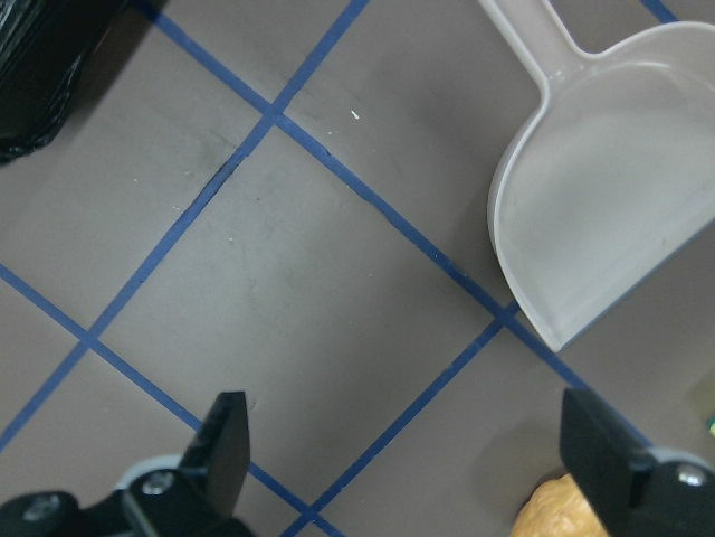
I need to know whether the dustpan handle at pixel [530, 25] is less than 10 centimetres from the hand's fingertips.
nope
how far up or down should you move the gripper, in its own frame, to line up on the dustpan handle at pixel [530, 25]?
up 14.8 centimetres
